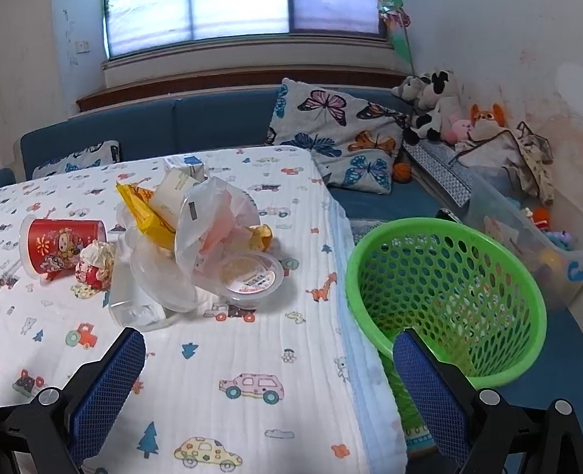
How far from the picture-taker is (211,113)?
1309mm

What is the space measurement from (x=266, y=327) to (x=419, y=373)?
21.3cm

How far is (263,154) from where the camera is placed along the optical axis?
0.674 metres

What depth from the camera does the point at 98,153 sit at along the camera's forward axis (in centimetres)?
126.4

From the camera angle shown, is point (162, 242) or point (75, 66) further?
point (75, 66)

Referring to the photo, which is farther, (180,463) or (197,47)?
(197,47)

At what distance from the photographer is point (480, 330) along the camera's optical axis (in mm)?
403

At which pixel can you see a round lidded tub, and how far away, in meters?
(251, 275), 0.297 meters

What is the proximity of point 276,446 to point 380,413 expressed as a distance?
0.279 feet

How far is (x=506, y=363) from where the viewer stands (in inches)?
11.17

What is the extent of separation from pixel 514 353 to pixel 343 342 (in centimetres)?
23.0

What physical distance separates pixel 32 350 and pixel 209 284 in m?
0.227

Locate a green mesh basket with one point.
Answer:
(446,292)

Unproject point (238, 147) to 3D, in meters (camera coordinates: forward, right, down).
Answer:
(1.380, -0.242, -0.419)

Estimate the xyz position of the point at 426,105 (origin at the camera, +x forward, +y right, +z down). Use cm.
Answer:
(122.4, 62.4, -59.7)

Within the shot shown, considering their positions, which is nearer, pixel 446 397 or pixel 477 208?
pixel 446 397

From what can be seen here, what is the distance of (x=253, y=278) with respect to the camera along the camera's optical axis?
295 millimetres

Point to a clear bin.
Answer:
(535, 247)

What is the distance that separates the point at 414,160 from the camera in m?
1.260

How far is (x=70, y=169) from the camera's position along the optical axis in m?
1.178
